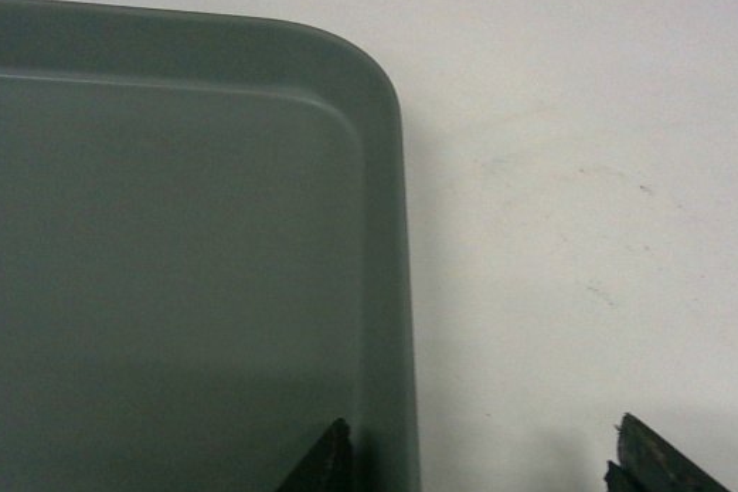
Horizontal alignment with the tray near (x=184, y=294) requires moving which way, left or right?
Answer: left
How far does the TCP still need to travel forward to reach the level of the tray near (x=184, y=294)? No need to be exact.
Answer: 2 cm
